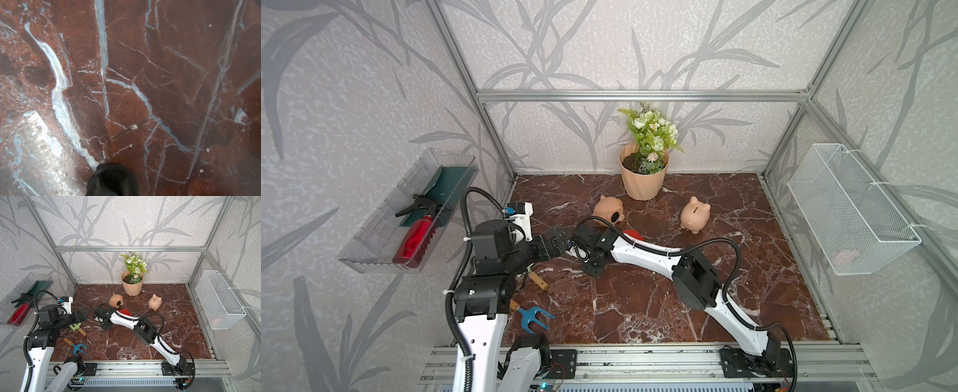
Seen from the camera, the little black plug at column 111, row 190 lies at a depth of 9.7 centimetres.
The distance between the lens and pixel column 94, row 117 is 9.5 centimetres.
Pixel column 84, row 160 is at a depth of 9.4 centimetres.
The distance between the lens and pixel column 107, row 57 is 9.5 centimetres.
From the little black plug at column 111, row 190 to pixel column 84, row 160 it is 2.8 centimetres.
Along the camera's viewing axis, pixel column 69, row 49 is 9.0 centimetres out.
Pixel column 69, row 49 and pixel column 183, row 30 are 7.8 centimetres apart.
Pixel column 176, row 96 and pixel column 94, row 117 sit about 6.0 centimetres from each other.
